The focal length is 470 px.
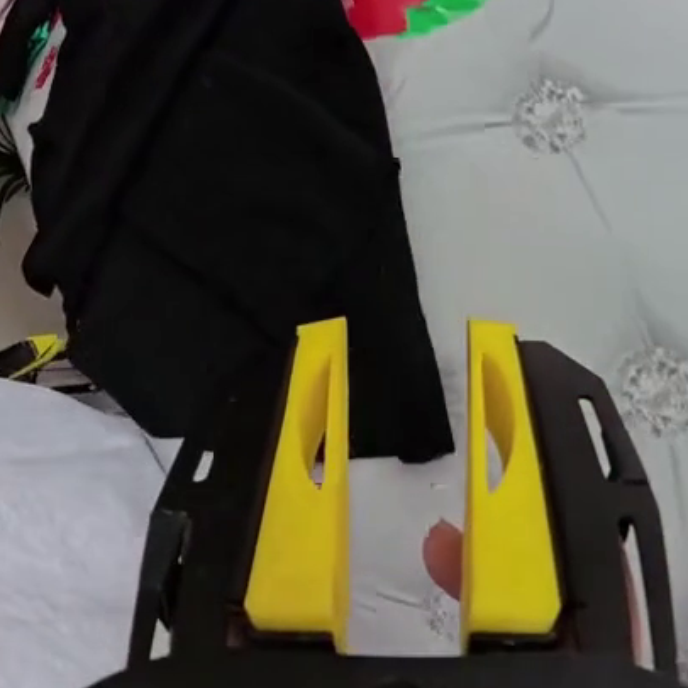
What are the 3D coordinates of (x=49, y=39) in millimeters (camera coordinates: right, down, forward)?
(-550, -549, 669)

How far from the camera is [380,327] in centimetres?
22.9

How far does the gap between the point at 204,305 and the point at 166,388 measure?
0.247 feet

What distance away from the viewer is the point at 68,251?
0.42m

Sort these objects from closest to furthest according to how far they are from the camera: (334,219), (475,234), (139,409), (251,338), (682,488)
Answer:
(682,488) → (475,234) → (334,219) → (251,338) → (139,409)

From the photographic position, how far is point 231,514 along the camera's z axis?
0.07 meters

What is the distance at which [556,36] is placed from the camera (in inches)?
6.78

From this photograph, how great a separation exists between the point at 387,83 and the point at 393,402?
0.17 meters

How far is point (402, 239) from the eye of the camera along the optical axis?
221 millimetres

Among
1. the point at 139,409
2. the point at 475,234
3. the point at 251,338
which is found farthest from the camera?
the point at 139,409

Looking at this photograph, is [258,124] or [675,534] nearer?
[675,534]

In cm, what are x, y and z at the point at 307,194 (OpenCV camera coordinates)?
(-2.1, -8.4, 25.8)

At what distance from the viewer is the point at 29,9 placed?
0.64 metres

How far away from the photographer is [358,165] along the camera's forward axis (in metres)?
0.23

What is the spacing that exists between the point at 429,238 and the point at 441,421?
0.08 metres

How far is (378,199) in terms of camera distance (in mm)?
228

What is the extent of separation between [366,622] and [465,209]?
0.22 meters

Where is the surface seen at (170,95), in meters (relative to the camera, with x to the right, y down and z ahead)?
(-0.145, -0.201, 0.344)

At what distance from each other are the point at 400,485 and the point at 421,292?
0.309 ft

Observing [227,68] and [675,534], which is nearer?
[675,534]

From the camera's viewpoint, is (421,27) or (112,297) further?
(112,297)

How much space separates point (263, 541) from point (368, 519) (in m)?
0.18

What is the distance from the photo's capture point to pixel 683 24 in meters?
0.14
